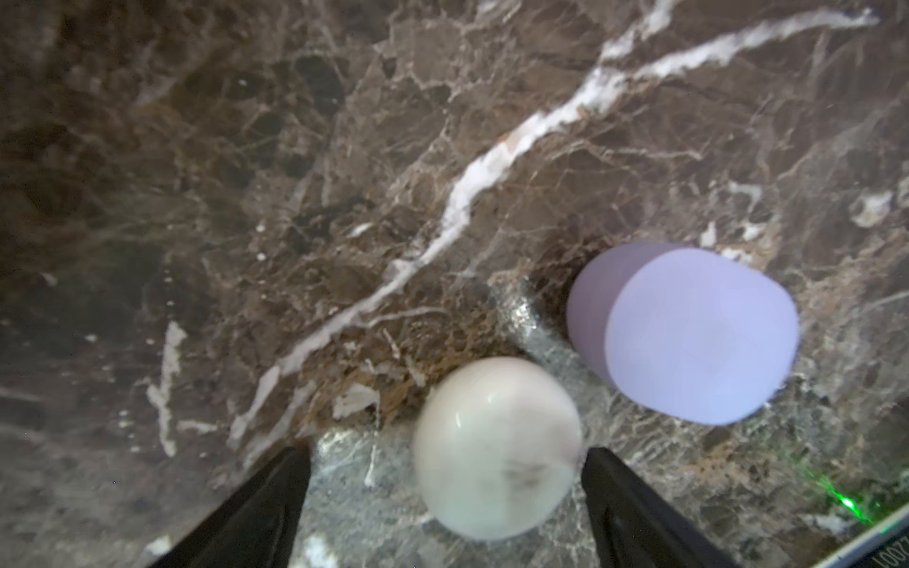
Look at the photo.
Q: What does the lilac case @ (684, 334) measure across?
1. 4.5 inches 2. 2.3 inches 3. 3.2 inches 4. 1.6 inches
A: 4.
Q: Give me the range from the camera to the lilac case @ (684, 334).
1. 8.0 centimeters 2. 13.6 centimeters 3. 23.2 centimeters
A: 1.
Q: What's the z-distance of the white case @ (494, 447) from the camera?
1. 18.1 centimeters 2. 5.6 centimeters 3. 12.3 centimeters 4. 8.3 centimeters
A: 4.
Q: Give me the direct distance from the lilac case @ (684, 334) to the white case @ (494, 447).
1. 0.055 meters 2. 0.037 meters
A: 1.
